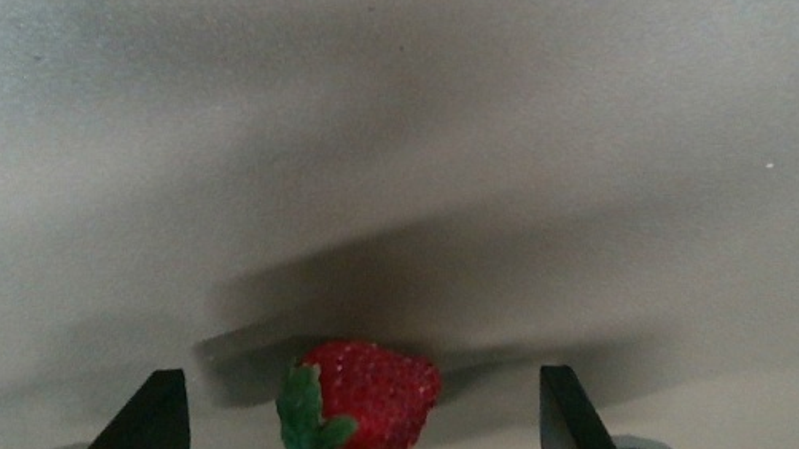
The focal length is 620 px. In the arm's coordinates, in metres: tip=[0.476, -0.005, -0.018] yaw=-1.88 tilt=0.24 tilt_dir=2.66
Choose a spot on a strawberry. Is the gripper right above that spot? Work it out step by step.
Strawberry: at (357, 400)
Going straight down, the gripper lands at: (364, 379)
Error right in the image ≈ 0.001 m
Error up in the image ≈ 0.018 m (measured in the arm's xy plane; from this camera angle, the point appears below the landing spot)
Image right, in the arm's axes = (cos(yaw), sin(yaw)) = (cos(-1.88), sin(-1.88)) = (-0.304, -0.953)
Image up, in the arm's axes = (-sin(yaw), cos(yaw)) = (0.953, -0.304)
Move = error right × image right + error up × image up = 0.001 × (-0.304, -0.953) + 0.018 × (0.953, -0.304) = (0.017, -0.006) m
New position = tip + move = (0.476, -0.005) + (0.017, -0.006) = (0.493, -0.011) m
Distance to move = √(0.017² + (-0.006)²) = 0.018 m
Lined up (within 0.02 m)? 0.018 < 0.02, so yes
